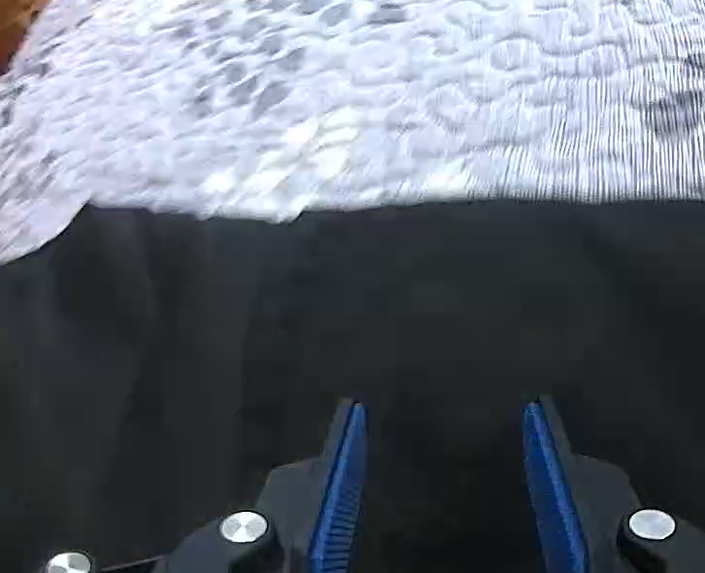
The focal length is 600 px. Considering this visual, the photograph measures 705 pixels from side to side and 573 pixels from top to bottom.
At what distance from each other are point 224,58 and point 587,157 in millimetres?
255

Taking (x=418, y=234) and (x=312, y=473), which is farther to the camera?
(x=418, y=234)

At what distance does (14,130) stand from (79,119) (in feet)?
0.439

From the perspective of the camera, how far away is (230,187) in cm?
31.0

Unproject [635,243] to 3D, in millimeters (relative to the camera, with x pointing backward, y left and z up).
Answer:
(-196, -101, 15)

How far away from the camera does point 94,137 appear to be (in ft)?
1.349

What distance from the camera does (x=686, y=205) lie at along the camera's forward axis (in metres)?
0.195

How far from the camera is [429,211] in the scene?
0.243m

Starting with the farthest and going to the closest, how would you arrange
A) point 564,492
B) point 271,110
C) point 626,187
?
point 271,110, point 626,187, point 564,492

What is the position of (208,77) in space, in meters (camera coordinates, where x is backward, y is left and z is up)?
(-0.372, 0.099, 0.136)

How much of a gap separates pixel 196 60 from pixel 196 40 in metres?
0.028

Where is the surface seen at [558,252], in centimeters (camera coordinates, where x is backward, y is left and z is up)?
(-20.7, -7.5, 1.2)

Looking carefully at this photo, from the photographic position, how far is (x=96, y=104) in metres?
0.436

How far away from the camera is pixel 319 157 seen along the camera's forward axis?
0.291 meters

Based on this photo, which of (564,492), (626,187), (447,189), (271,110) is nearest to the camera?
(564,492)

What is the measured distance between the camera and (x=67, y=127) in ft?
1.456

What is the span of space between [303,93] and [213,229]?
0.311 feet

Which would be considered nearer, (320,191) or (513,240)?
(513,240)

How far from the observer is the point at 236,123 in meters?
0.334

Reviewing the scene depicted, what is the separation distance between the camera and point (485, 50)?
27.7cm

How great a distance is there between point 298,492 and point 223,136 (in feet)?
0.901

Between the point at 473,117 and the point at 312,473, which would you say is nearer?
the point at 312,473

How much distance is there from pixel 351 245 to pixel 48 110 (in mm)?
396
